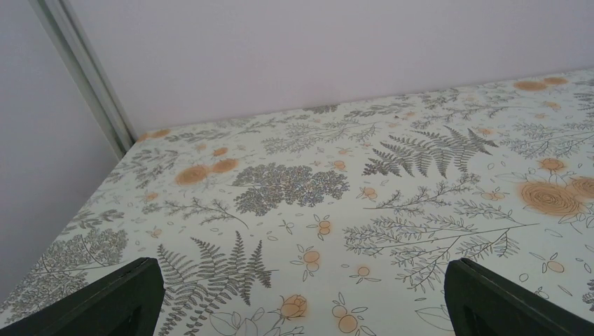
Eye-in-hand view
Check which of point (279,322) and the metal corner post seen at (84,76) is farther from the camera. the metal corner post seen at (84,76)
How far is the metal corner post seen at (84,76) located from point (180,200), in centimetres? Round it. approx. 26 cm
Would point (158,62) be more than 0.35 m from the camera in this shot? yes
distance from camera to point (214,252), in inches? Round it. approx. 10 in
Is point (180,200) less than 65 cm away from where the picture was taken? yes
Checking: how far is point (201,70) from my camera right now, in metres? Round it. approx. 0.45 m
